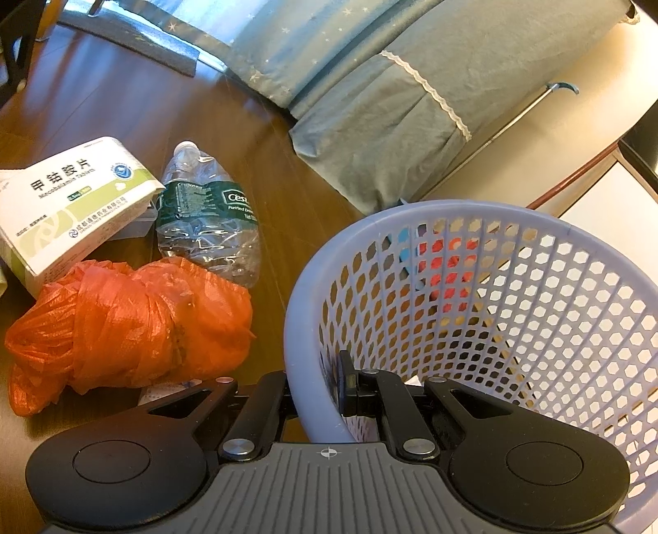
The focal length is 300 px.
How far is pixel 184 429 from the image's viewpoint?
0.198ft

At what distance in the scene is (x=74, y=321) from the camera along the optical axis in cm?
9.6

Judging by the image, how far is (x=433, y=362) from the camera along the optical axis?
0.24m

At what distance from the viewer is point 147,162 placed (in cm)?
29.7

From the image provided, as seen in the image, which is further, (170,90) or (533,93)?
(533,93)

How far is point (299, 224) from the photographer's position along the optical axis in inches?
19.19

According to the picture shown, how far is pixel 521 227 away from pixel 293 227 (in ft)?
1.14

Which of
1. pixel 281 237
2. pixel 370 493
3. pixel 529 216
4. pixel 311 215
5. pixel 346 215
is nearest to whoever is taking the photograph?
pixel 370 493

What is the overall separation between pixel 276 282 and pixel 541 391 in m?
0.30

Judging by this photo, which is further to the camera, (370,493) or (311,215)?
(311,215)

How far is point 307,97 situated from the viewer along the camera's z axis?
0.82 m

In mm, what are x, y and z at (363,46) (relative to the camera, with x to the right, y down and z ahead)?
(103, -731, 715)

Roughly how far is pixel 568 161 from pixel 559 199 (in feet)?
0.44

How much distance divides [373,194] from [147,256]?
66.3 cm

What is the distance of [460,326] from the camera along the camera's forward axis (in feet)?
0.75

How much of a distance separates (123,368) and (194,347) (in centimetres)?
4.3

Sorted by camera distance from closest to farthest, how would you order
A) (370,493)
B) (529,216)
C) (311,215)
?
(370,493), (529,216), (311,215)

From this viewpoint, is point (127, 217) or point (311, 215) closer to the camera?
point (127, 217)

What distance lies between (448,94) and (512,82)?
20.0 centimetres

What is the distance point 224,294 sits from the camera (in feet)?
0.63

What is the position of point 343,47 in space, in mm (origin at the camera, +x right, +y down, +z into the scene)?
(42, -745, 739)

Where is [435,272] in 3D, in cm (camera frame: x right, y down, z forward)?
(7.2, -1.1, 20.1)

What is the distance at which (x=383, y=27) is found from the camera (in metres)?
0.67
